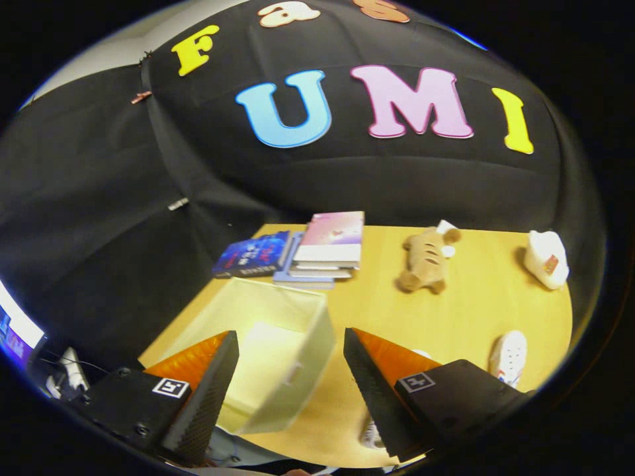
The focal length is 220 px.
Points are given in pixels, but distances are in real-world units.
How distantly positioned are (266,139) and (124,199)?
28.25 inches

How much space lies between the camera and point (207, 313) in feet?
1.079

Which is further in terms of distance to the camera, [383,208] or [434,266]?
[383,208]

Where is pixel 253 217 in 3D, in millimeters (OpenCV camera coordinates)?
(-306, -117, 1002)

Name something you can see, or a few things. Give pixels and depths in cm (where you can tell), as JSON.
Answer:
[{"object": "tan plush toy", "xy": [424, 261], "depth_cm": 45.2}, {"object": "white plush toy", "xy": [547, 259]}, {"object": "storage box", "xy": [266, 344], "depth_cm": 39.2}, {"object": "dark blue book", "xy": [253, 254], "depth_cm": 65.0}, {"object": "wooden table", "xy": [477, 304]}, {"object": "lit screen", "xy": [10, 320]}]

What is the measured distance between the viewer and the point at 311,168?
751 mm

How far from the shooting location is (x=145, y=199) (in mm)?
779

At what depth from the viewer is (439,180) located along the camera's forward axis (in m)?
0.632

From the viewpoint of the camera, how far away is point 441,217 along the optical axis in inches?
27.61

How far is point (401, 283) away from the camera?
472 mm

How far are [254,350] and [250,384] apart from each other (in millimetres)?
90

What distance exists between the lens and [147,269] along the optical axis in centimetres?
77.8

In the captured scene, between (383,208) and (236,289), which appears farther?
(383,208)

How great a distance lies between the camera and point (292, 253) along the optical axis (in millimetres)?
603

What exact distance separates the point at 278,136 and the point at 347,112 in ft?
0.886

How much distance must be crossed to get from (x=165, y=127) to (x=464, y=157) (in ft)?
4.228

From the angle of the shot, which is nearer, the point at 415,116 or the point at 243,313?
the point at 243,313

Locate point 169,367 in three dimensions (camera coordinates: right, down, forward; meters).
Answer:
(-0.074, 0.078, 0.072)
